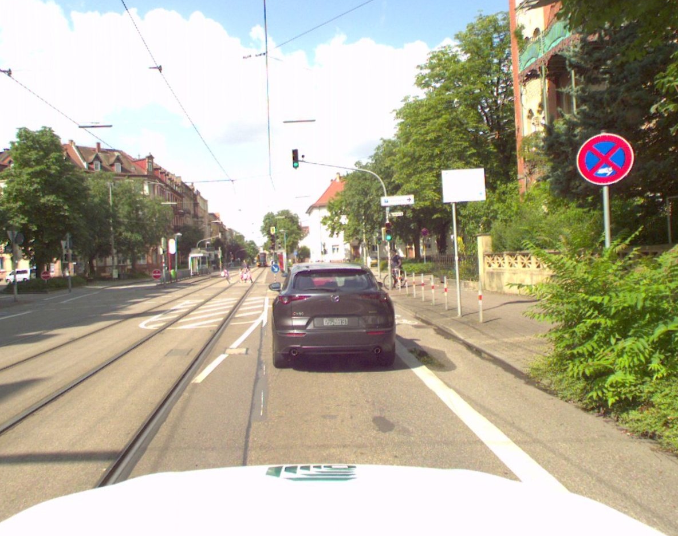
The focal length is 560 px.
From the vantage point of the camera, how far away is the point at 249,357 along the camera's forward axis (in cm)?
897

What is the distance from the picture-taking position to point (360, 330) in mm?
7678

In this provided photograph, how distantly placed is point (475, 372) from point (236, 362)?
11.4ft

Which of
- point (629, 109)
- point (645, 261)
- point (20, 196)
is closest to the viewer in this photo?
point (645, 261)

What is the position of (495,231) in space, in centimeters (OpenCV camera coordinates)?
(517, -121, 1890)

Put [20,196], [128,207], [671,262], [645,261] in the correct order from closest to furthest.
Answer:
1. [671,262]
2. [645,261]
3. [20,196]
4. [128,207]

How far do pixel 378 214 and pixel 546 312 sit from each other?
39.3 m

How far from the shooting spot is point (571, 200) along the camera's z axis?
454 inches

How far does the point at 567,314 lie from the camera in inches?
245

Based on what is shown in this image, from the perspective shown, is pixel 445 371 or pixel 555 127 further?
pixel 555 127

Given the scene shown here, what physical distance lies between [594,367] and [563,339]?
0.60 m

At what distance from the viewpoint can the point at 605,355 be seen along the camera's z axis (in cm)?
578

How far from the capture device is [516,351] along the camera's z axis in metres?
9.15

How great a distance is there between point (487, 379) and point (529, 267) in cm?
1064

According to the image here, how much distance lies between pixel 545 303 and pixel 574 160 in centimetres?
174

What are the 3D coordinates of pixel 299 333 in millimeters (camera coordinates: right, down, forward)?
(-559, 864, 7494)

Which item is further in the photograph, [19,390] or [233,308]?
[233,308]

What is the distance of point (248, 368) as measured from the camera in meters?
7.95

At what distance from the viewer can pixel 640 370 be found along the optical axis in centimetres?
545

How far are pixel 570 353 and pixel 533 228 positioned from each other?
38.3 ft

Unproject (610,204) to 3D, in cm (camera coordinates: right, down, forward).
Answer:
(627, -147, 1335)

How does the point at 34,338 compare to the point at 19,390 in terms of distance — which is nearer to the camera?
the point at 19,390

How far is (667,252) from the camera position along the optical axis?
5.11m
